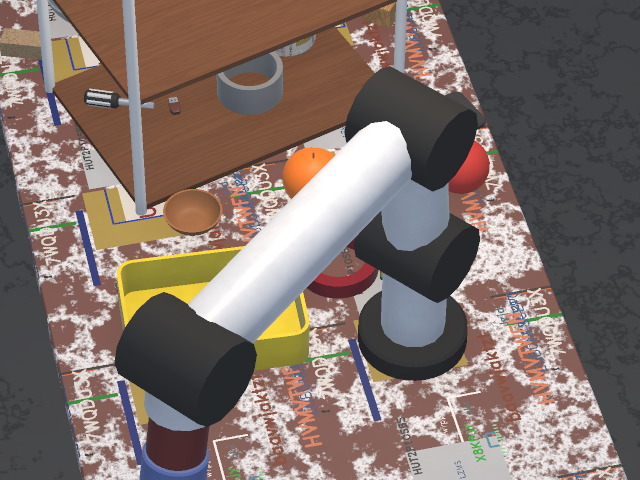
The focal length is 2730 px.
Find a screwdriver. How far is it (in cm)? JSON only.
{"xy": [108, 99], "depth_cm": 376.8}
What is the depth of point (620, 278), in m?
4.66
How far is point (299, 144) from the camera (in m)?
3.75
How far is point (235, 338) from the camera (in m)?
2.98
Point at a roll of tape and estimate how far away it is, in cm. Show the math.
Position in the image: (256, 94)
Opposite edges: (220, 101), (282, 76)
Span in the image = √((282 − 220)² + (101 − 76)²) = 67 px
True span ≈ 9.3 cm
Depth = focal length × true span ÷ span in the image = 2730 × 9.3 ÷ 67 = 378.9 cm
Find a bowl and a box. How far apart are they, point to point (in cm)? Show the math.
Bowl: pixel (192, 211), depth ≈ 366.1 cm
Box: pixel (21, 44), depth ≈ 384.2 cm
Gap across the image ≈ 34.4 cm
Depth gap = 384.2 − 366.1 = 18.1 cm
Distance = √(gap across the image² + depth gap²) = √(34.4² + 18.1²) = 38.9 cm
